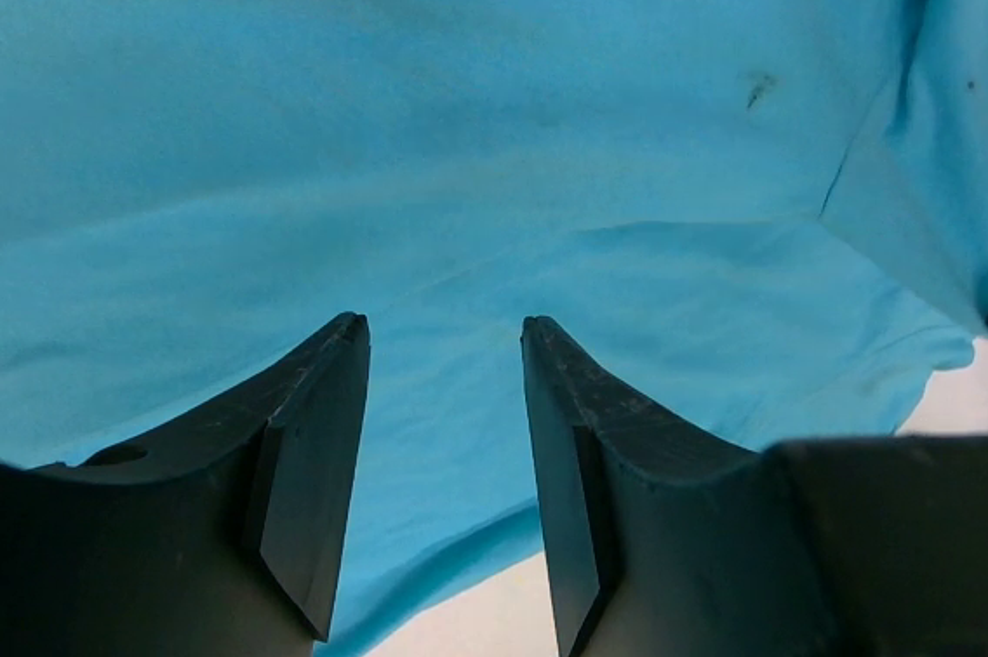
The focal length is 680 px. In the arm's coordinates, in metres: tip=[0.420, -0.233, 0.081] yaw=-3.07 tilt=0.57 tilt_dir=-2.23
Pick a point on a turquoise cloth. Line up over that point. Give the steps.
Turquoise cloth: at (672, 92)
Spot straight below the gripper: (369, 218)
Gap right in the picture ~ 0.098 m
Gap up in the picture ~ 0.028 m
Picture right, in the arm's axes = (cos(yaw), sin(yaw)) = (cos(-3.07), sin(-3.07)) = (-0.997, -0.072)
Picture up, in the arm's axes = (-sin(yaw), cos(yaw)) = (0.072, -0.997)
Move = gap right * picture right + gap up * picture up = 0.098 * (-0.997, -0.072) + 0.028 * (0.072, -0.997) = (-0.096, -0.035) m
Target = tip + move = (0.420, -0.233) + (-0.096, -0.035) = (0.324, -0.268) m
Distance to move = sqrt((-0.096)**2 + (-0.035)**2) = 0.102 m
Lined up before the move (within 0.02 m)? 0.102 >= 0.02, so no
